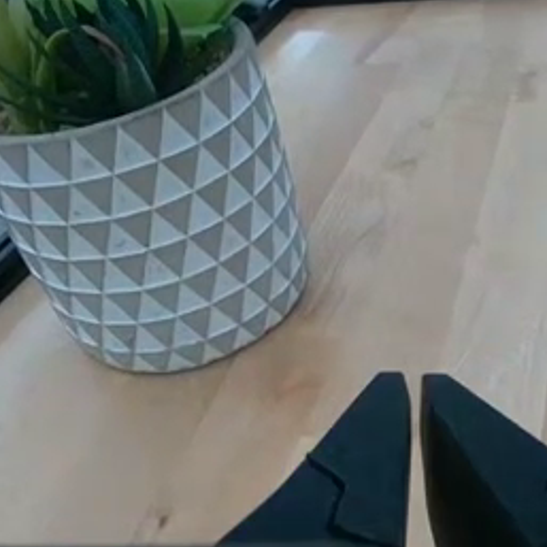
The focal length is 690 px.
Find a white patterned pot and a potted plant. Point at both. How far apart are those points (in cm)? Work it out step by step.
White patterned pot: pixel (143, 199), depth ≈ 27.1 cm
Potted plant: pixel (115, 122), depth ≈ 25.1 cm
Offset across the image ≈ 2.6 cm
Depth offset = 27.1 - 25.1 = 2.0 cm
Straight-line distance = √(offset across the image² + depth offset²) = √(2.6² + 2.0²) = 3.3 cm
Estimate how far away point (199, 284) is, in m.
0.30
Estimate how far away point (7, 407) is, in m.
0.33
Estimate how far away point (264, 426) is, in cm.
29.6
